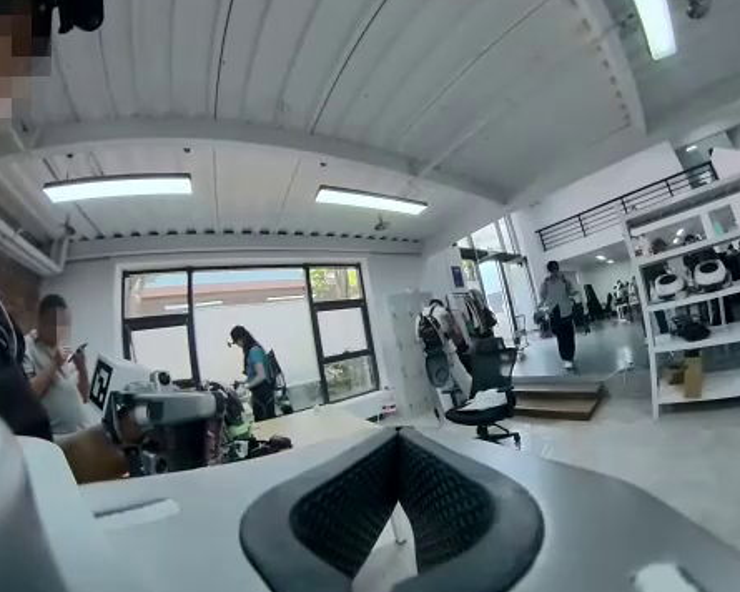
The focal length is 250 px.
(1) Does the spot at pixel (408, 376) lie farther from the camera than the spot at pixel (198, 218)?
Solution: Yes.
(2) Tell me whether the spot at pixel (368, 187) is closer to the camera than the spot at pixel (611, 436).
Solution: No.
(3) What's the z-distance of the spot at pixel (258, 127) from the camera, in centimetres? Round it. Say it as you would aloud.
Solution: One hundred sixty-one centimetres.
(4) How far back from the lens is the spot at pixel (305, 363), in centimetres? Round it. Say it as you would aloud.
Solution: Three hundred sixty-eight centimetres.
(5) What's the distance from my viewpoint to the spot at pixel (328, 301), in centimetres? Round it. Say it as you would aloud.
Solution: Four hundred three centimetres.
